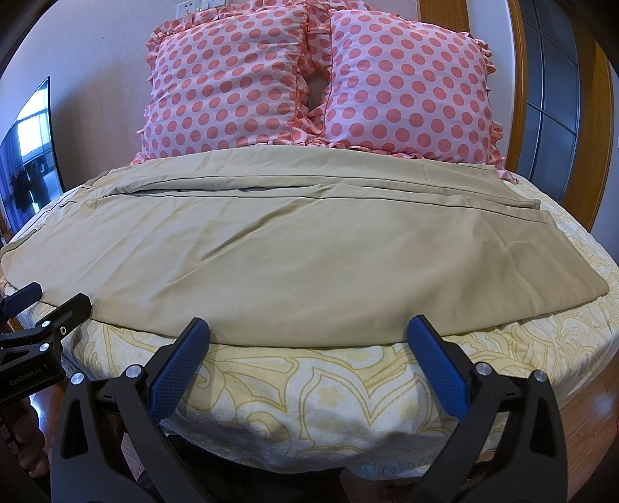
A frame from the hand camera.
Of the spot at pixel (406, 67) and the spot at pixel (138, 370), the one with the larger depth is the spot at pixel (406, 67).
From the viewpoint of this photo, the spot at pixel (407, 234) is 175 mm away.
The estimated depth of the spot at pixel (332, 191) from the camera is 244 mm.
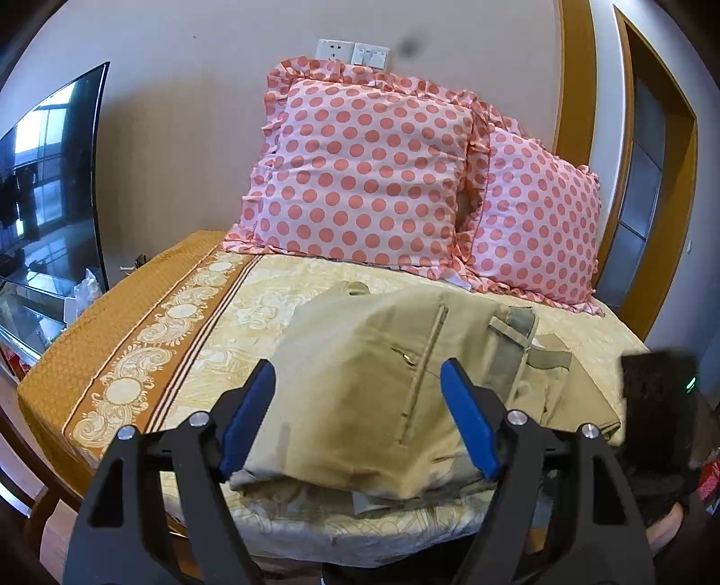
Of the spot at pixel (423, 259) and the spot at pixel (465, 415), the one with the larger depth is the spot at pixel (423, 259).
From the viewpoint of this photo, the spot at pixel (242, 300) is 358 mm away.
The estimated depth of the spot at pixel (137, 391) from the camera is 187 mm.
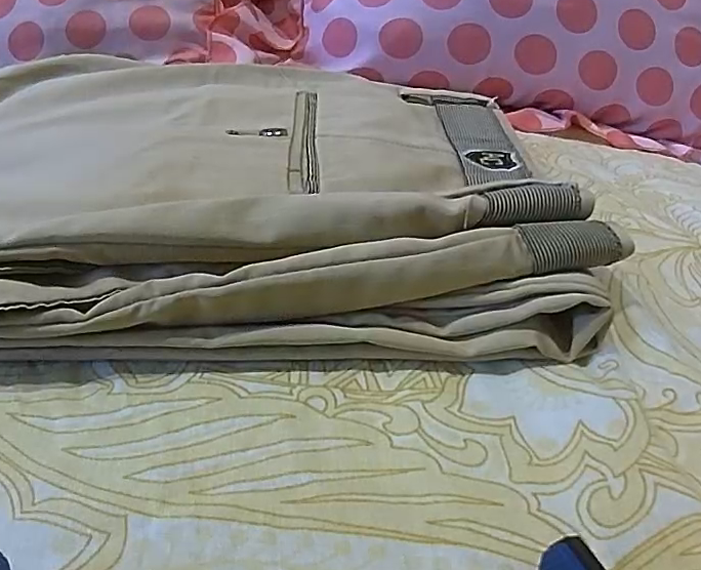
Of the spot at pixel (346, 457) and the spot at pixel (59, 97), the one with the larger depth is the spot at pixel (59, 97).
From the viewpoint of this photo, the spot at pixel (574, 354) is 168 mm away.
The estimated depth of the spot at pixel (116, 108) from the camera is 278 mm.
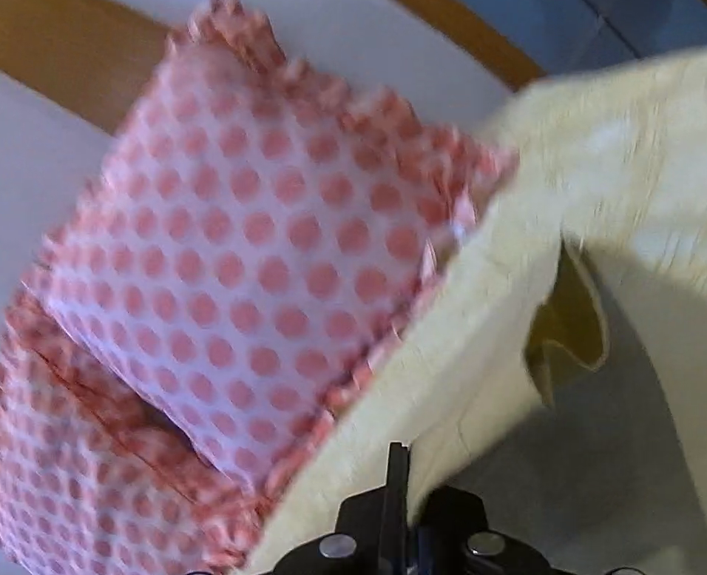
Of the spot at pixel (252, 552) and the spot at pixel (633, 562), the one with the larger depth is the spot at pixel (252, 552).
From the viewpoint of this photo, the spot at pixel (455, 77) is 563 mm away.
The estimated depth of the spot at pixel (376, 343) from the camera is 391 mm.
